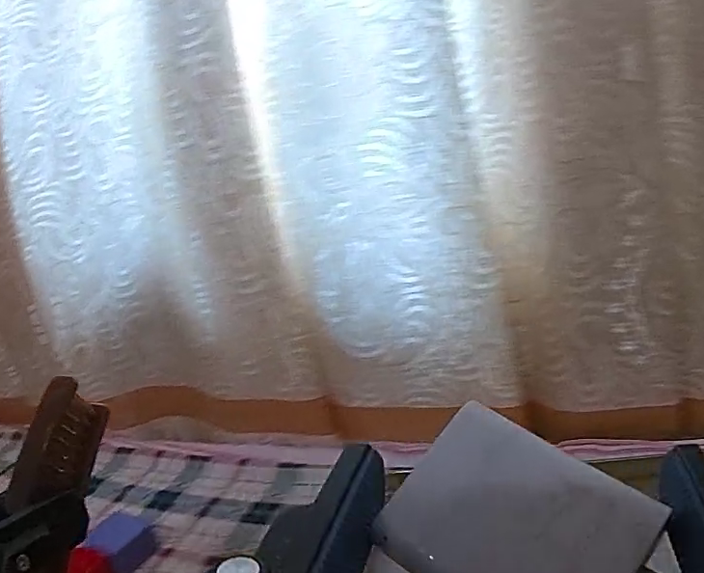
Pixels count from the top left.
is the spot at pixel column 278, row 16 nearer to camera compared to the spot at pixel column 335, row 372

Yes.

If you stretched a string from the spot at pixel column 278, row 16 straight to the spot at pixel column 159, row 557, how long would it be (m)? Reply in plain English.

0.343 metres

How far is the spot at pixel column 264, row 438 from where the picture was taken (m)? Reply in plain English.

Roughly 0.457 metres from the viewpoint.

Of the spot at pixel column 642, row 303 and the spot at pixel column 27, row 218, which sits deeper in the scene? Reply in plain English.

The spot at pixel column 27, row 218 sits farther back.

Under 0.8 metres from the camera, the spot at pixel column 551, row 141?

Yes.

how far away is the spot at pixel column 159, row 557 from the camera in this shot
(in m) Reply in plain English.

About 0.333 metres.

